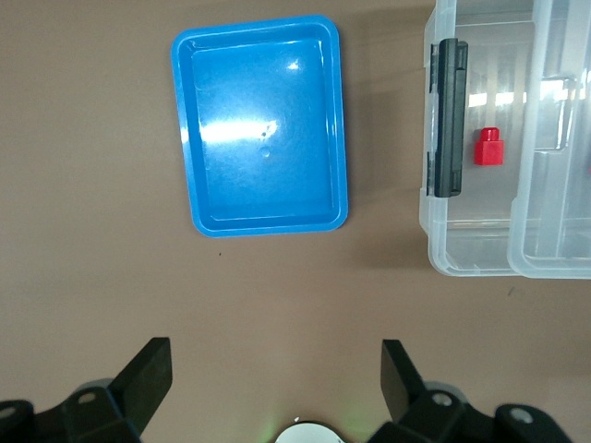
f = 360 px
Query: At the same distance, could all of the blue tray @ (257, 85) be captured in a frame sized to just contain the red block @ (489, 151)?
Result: no
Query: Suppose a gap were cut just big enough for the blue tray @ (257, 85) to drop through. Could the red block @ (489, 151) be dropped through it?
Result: yes
